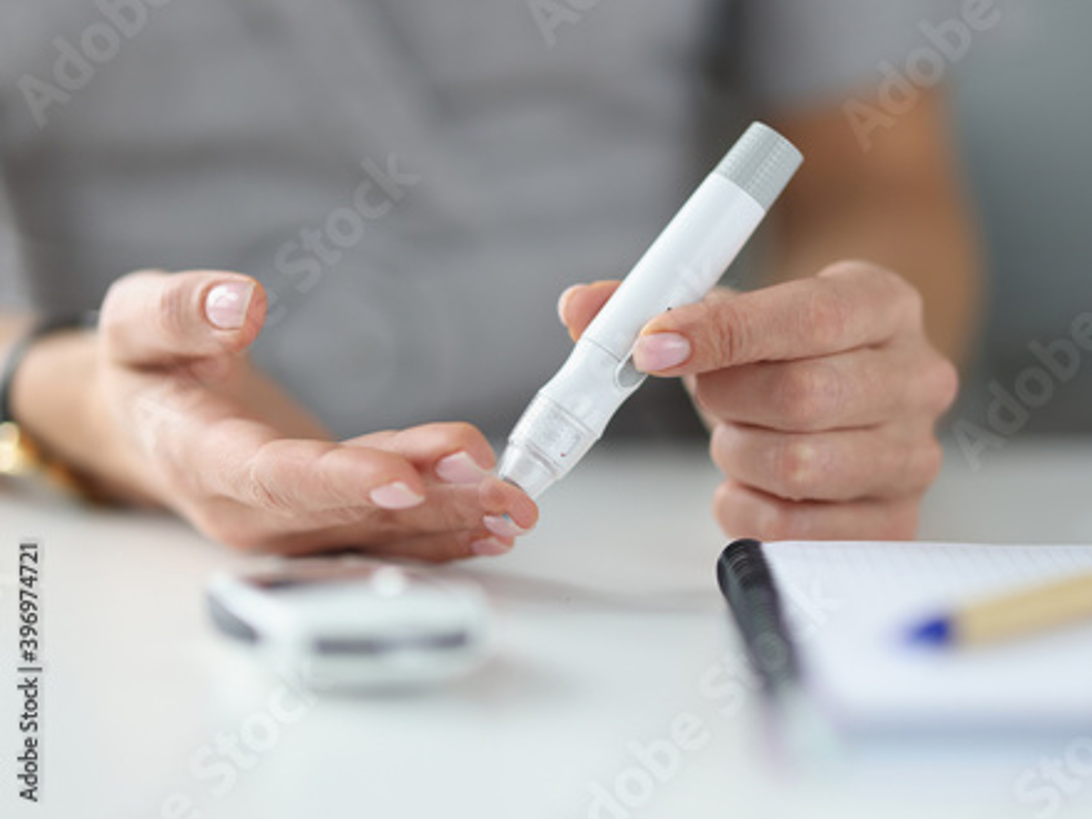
* **the lancing device at (639, 304) end-to-end length:** 11.2 centimeters
* **measured distance the ballpoint pen at (1070, 601) to the blurred glucose meter at (353, 621):** 16.0 centimeters
